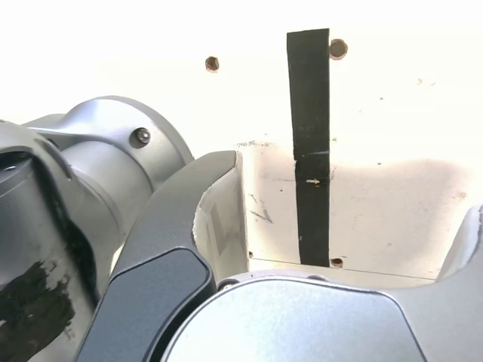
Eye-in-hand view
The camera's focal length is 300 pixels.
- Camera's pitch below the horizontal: 56 degrees
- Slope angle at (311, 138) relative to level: 0 degrees
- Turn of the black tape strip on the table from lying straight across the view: 82 degrees
